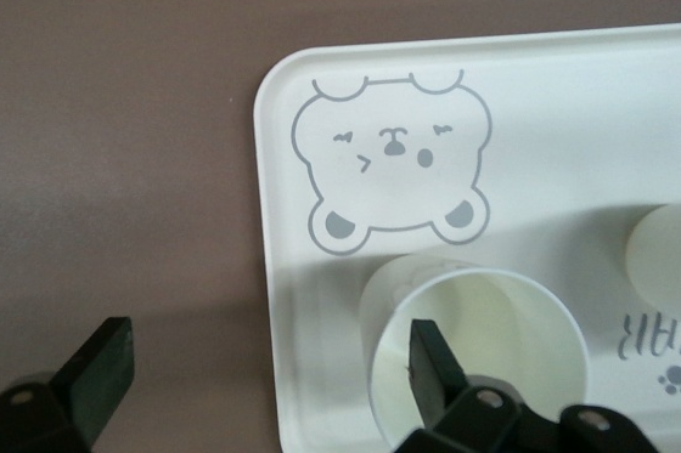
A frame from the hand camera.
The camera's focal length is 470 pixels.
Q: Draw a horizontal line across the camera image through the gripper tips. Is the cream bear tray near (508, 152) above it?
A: yes
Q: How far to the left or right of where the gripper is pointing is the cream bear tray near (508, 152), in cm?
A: 11.9cm right
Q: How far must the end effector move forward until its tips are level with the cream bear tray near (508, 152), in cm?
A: 8.7cm
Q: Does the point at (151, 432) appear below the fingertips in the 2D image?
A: yes
